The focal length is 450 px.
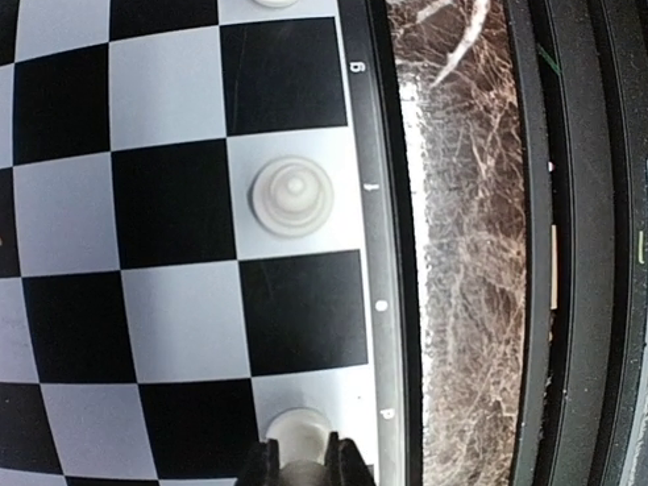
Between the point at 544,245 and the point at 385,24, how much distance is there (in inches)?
3.43

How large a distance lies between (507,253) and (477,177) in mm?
27

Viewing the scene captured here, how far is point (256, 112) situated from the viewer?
11.1 cm

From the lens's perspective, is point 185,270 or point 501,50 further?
point 501,50

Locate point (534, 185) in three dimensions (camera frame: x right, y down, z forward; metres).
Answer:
(0.070, -0.018, 0.138)

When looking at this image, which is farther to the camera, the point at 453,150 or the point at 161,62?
the point at 453,150

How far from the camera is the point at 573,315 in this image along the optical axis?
142 mm

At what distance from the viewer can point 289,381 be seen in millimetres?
116

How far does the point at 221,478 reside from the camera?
0.379 feet

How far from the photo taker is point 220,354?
114 millimetres

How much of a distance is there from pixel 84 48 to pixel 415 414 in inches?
5.47

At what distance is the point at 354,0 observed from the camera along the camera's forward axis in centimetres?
11.2

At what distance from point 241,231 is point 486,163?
79mm

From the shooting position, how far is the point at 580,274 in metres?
0.14

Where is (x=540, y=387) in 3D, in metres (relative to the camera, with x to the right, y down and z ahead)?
(0.077, 0.052, 0.143)

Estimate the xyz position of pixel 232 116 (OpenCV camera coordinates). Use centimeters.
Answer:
(-2.3, -3.2, 11.1)

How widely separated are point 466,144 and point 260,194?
0.07m

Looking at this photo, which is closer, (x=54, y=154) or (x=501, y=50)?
(x=54, y=154)

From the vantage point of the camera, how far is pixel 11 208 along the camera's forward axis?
0.346 feet

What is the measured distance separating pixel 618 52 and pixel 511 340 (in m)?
0.12

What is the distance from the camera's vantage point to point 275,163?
0.11m
